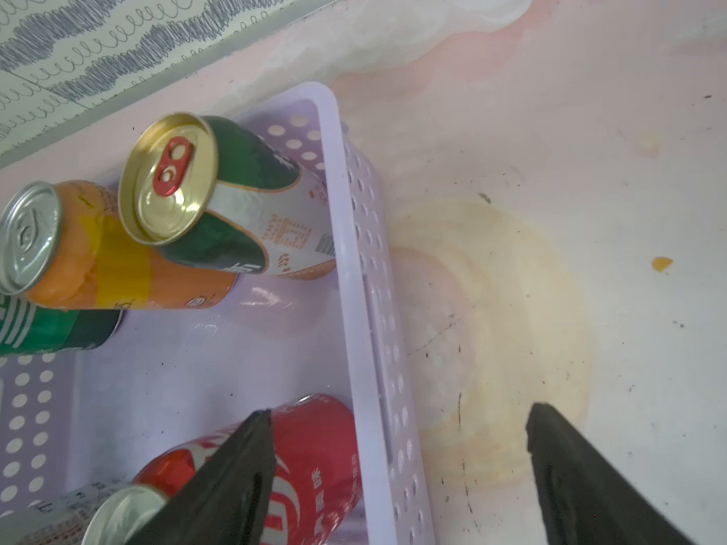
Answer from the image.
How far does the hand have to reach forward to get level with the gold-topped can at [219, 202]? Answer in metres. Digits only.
0.07
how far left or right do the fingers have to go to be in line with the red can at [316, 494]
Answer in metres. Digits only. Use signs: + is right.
-0.04
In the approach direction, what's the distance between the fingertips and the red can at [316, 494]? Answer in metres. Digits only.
0.03
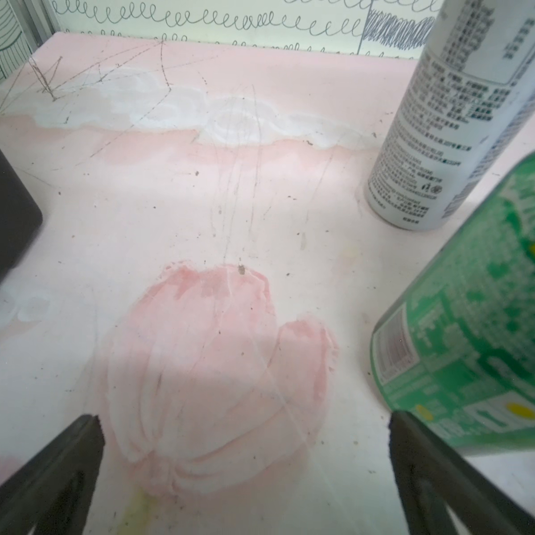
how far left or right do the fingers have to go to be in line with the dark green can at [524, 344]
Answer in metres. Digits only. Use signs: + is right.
0.07
